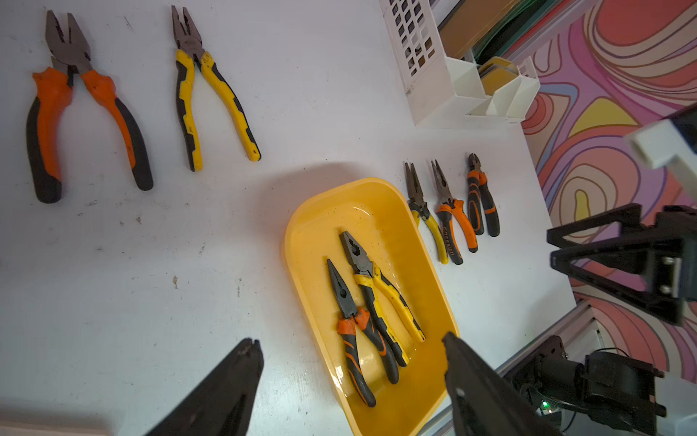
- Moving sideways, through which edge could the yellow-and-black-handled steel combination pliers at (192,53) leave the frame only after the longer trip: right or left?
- Right
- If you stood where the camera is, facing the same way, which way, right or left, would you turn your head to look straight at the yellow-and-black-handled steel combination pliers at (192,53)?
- Left
